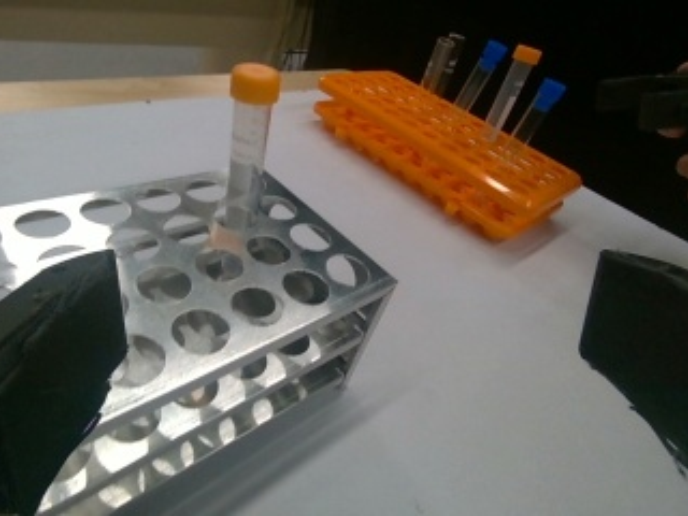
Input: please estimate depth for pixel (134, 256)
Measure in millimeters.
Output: The depth is 162 mm.
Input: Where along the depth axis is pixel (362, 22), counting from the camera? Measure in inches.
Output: Estimated at 56.8 in.
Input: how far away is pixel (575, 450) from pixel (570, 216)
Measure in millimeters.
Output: 292 mm
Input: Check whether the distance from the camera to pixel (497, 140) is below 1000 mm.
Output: yes
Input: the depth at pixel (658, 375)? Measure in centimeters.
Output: The camera is 8.2 cm from pixel (658, 375).
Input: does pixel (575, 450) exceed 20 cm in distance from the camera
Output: yes
